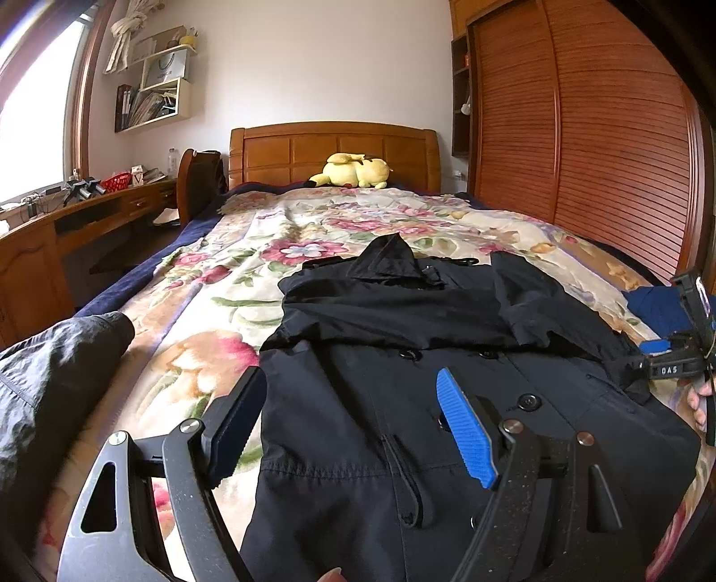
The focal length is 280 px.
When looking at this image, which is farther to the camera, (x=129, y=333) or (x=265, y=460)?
(x=129, y=333)

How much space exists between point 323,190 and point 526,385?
1386 mm

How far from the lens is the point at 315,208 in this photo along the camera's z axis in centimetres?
119.5

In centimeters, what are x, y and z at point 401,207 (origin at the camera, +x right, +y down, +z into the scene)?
(23.5, -42.8, 121.9)

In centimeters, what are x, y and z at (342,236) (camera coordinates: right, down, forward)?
(-2.2, -17.8, 75.2)

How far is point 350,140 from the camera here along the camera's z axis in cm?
158.1

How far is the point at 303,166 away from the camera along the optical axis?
1.586 meters

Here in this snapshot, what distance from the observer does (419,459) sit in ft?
0.569

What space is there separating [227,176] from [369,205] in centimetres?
104.2

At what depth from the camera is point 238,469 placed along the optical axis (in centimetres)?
17.4

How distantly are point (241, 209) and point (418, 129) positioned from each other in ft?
4.313

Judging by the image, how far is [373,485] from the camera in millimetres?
157

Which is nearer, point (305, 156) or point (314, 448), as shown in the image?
point (314, 448)

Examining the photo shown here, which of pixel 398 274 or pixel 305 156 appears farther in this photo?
pixel 305 156

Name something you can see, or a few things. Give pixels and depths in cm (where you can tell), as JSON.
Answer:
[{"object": "desk", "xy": [67, 228]}, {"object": "floral bedspread", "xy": [278, 250], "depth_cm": 63.0}, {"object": "black double-breasted coat", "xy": [402, 395], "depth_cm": 23.7}, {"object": "yellow plush toy", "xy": [353, 172], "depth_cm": 143.1}]

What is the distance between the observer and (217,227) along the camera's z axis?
3.082 feet

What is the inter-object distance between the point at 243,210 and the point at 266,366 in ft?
3.627

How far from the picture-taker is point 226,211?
117.8cm
